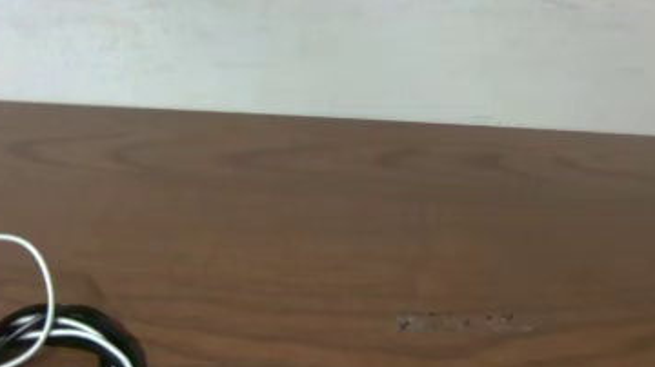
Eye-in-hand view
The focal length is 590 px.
<question>What's the length of the vector from the spot at <4, 342> to the spot at <459, 115> in cm? Answer in a sentence.</question>
<answer>In the real scene, the spot at <4, 342> and the spot at <459, 115> are separated by 43.9 cm, point to point.</answer>
<question>Estimate depth: the spot at <388, 197>. Answer in cm. Answer in a sentence.</question>
<answer>The camera is separated from the spot at <388, 197> by 47.5 cm.</answer>
<question>Work out how far the spot at <4, 342> is from the camera's viewpoint. Answer in cm. Use a full sentence.</question>
<answer>The distance between the camera and the spot at <4, 342> comes out to 31.5 cm.</answer>
<question>Range to the spot at <310, 217> in cm? Answer in a sentence.</question>
<answer>Along the camera's viewing axis, the spot at <310, 217> is 44.8 cm out.</answer>
<question>If I'm looking through this camera, how far away is the spot at <452, 173> in cm? Answer in a sentence.</question>
<answer>The spot at <452, 173> appears at a camera distance of 51.0 cm.</answer>
